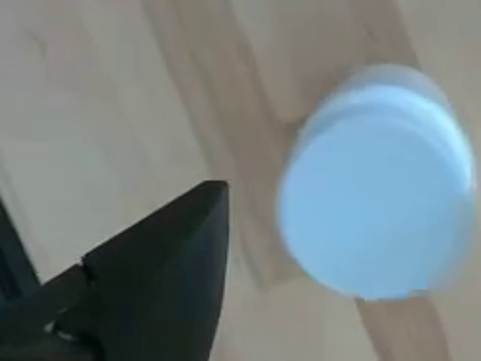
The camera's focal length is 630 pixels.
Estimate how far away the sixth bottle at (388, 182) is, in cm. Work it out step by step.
Actual span ≈ 3.7 cm
Edges: (282, 182), (476, 182)
Apparent span = 476 - 282 = 194 px
Depth = focal length * actual span / apparent span = 630 * 3.7 / 194 = 12.0 cm
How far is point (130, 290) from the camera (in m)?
0.07
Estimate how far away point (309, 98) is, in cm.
18.6
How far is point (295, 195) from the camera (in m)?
0.12
